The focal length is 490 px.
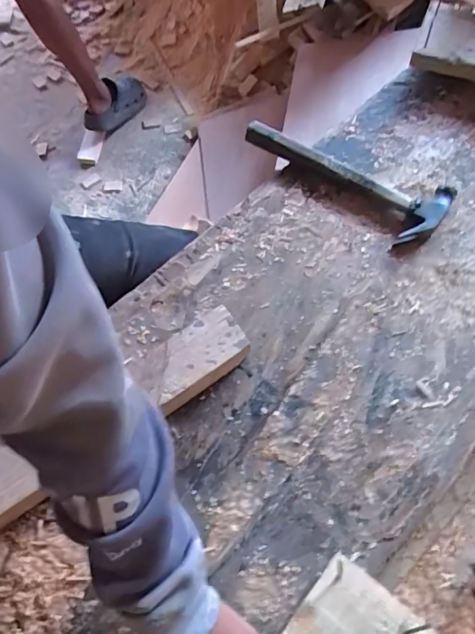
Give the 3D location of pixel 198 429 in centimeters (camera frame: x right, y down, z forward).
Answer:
(-4.1, 11.8, 51.2)

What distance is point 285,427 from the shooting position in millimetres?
516

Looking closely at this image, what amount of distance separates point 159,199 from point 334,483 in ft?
4.116

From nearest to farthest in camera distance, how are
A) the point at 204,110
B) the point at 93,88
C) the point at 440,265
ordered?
the point at 440,265, the point at 93,88, the point at 204,110

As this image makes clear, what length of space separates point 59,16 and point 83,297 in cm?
131.2

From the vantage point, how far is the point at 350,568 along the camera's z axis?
0.436 metres

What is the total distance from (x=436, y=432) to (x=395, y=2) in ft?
4.824

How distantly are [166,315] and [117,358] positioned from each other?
29.3 centimetres

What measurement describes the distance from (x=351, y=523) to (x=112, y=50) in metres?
1.970

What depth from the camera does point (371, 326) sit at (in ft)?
1.834

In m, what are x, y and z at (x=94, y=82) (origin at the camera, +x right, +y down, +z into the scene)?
(-0.448, -0.733, 1.534)

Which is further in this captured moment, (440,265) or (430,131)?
(430,131)

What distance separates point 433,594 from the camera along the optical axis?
1.584 feet

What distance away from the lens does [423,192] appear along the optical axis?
63.8 centimetres

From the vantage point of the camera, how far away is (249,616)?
0.444m

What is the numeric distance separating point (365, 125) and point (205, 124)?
1.006 meters

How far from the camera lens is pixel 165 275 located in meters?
0.602

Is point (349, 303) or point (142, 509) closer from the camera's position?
point (142, 509)

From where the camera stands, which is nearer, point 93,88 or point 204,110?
point 93,88

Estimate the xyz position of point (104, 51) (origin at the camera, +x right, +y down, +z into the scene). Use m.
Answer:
(-0.518, -1.030, 1.901)

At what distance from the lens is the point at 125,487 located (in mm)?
316

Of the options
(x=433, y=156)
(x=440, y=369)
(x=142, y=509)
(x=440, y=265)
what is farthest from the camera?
(x=433, y=156)

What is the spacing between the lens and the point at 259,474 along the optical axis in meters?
0.497
